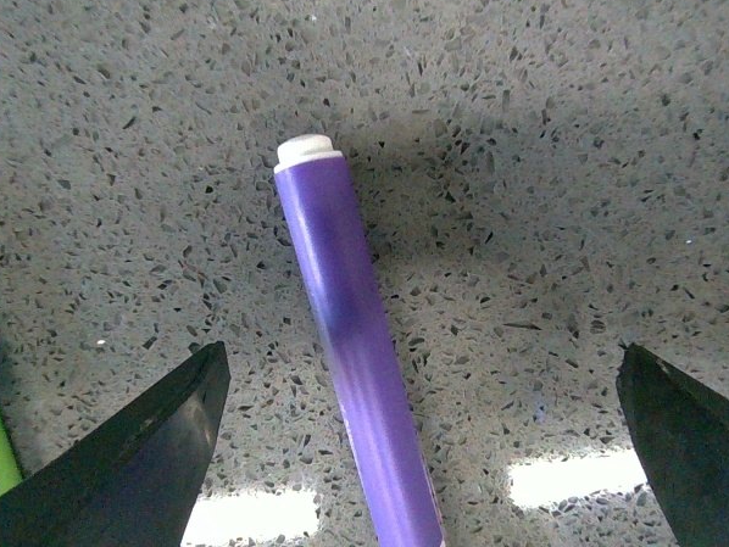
Prompt: Which side would I find the purple pen seen at <312, 172> on relative to my fingers, left or right?
(a) right
(b) left
Response: (b)

Prompt: For the gripper to line up with the purple pen seen at <312, 172>, what vertical move in the end effector's frame is needed?
(a) 4 centimetres down
(b) 4 centimetres up
Response: (b)

